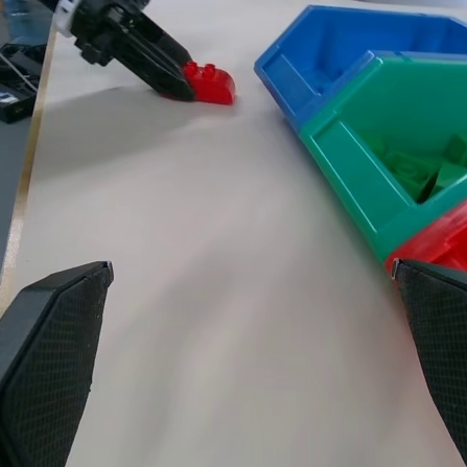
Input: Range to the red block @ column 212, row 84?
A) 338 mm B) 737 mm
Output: A
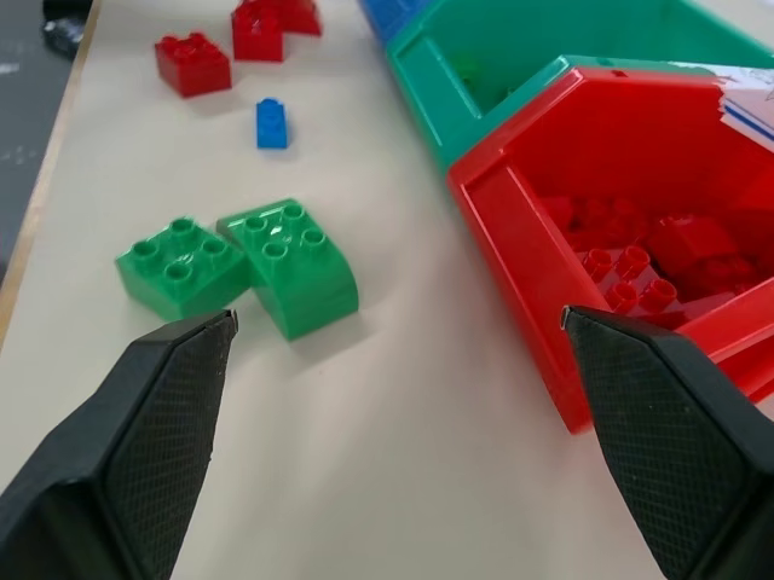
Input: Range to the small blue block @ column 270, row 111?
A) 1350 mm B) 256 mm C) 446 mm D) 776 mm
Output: B
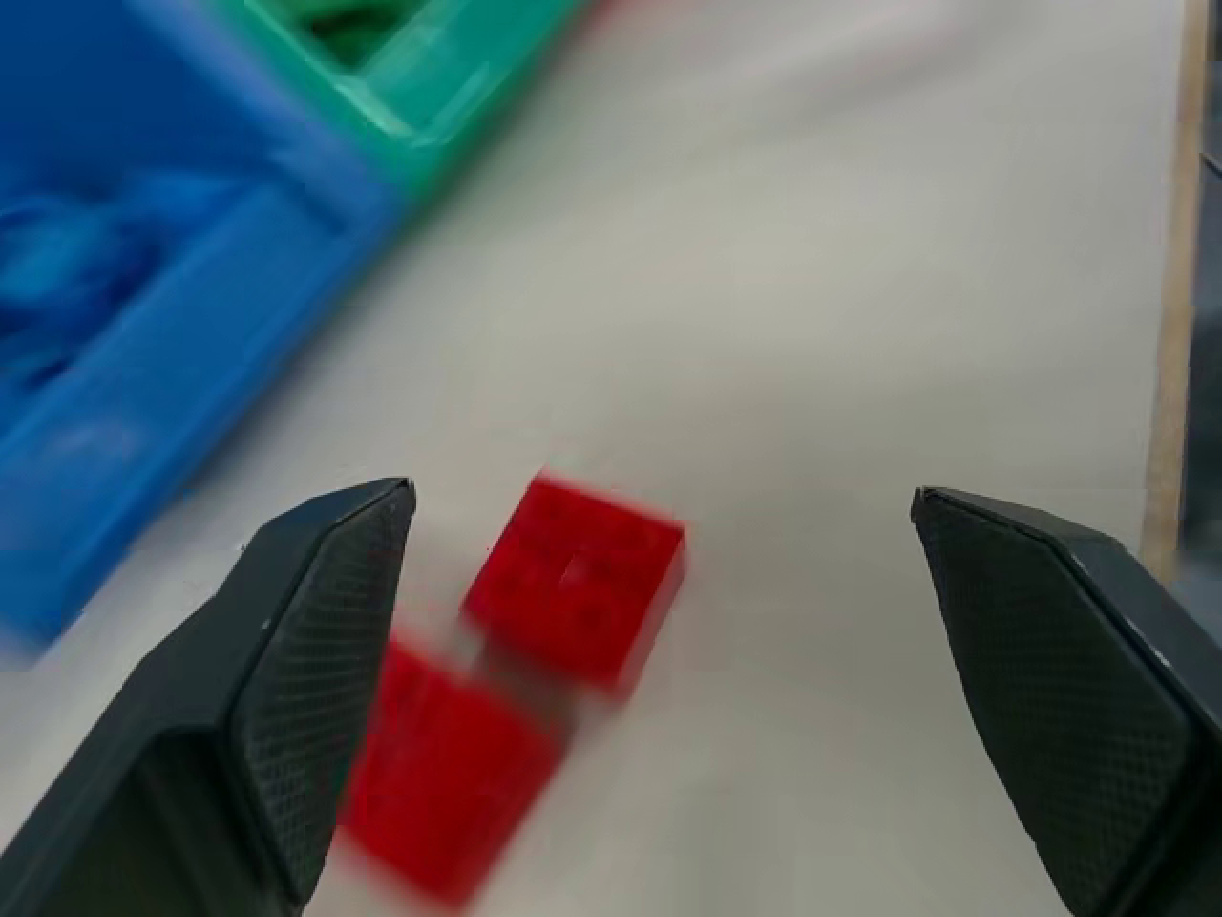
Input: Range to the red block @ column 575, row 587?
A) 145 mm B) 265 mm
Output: A
